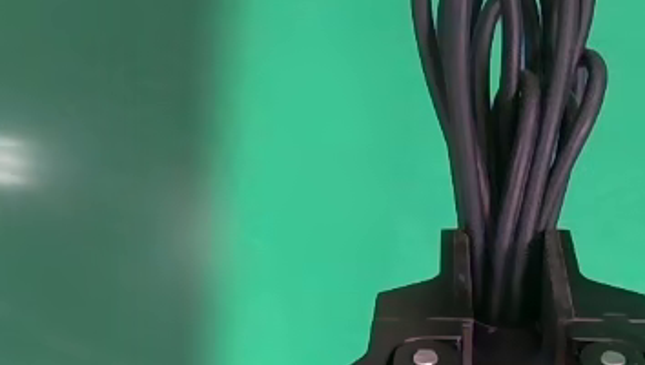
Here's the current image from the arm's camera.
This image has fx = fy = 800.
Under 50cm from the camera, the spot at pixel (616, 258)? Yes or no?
yes
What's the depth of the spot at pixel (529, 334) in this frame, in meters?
0.150m
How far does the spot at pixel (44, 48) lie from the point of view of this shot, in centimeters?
45.5cm
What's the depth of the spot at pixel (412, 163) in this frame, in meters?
0.352m
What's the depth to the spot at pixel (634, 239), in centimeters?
30.5cm
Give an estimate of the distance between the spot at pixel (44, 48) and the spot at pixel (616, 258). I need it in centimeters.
31.7cm
